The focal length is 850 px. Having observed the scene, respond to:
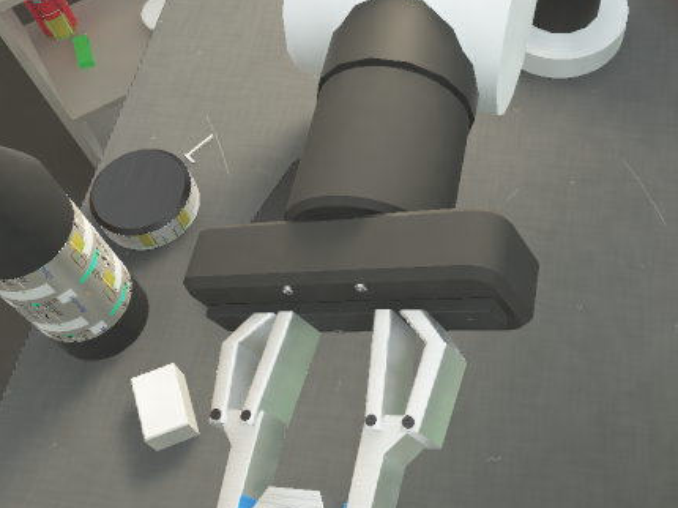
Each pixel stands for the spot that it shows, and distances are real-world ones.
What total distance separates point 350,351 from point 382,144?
1.166ft

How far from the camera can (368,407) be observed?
1.045ft

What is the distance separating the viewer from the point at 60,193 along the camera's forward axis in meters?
0.582

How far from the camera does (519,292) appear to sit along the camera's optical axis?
323 mm

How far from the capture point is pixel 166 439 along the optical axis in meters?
0.657

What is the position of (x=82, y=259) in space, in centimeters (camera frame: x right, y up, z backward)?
(-17.3, -0.3, -61.1)

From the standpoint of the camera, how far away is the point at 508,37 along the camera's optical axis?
0.388 metres

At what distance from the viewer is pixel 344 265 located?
13.19 inches

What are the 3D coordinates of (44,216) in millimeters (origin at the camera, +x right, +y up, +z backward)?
(-181, 24, -560)

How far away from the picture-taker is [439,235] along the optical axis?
1.047 ft

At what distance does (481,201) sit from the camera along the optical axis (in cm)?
73.0

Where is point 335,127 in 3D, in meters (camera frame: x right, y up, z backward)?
(-0.001, 0.054, -0.363)

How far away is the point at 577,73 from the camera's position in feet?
2.516
